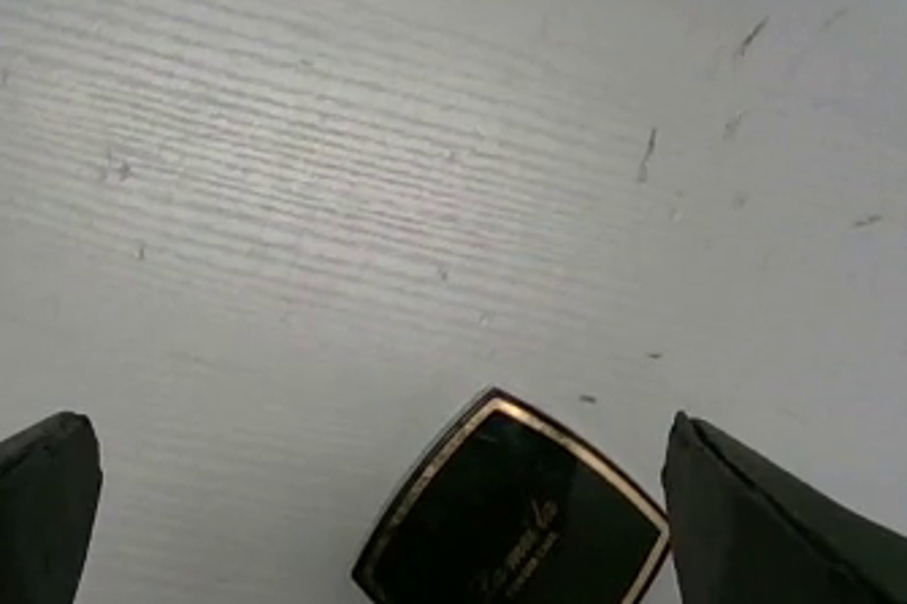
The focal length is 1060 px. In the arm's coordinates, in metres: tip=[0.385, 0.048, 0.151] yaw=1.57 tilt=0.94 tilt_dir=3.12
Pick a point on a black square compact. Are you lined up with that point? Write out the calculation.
Black square compact: at (510, 548)
Going straight down, the gripper lands at: (387, 412)
Gap right in the picture ≈ 0.032 m
Gap up in the picture ≈ -0.034 m
Picture right, in the arm's axes = (cos(yaw), sin(yaw)) = (cos(1.57), sin(1.57)) = (0.001, 1.000)
Picture up, in the arm's axes = (-sin(yaw), cos(yaw)) = (-1.000, 0.001)
Move = gap right · picture right + gap up · picture up = 0.032 · (0.001, 1.000) + (-0.034) · (-1.000, 0.001) = (0.034, 0.032) m
Goal = tip + move = (0.385, 0.048) + (0.034, 0.032) = (0.419, 0.080) m
Distance to move = √(0.034² + 0.032²) = 0.047 m
Lined up (within 0.02 m)? 0.047 ≥ 0.02, so no
